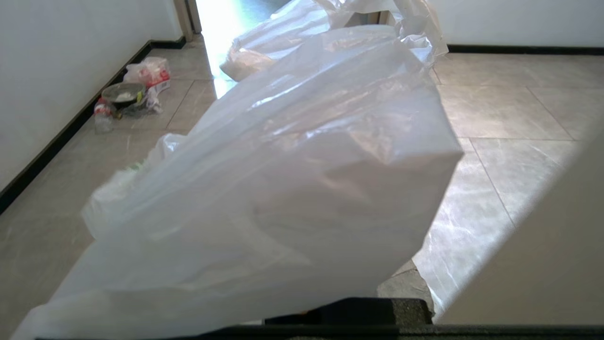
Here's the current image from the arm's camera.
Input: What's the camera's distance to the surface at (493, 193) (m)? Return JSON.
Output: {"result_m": 0.99}
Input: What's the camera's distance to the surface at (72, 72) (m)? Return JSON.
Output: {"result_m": 1.22}
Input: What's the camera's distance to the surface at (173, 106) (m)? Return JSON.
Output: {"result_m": 1.36}
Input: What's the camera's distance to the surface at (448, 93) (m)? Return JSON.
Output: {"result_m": 1.43}
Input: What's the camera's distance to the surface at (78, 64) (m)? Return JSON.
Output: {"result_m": 1.24}
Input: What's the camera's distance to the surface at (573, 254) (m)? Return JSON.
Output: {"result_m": 0.19}
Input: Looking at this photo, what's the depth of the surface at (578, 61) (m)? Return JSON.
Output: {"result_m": 1.68}
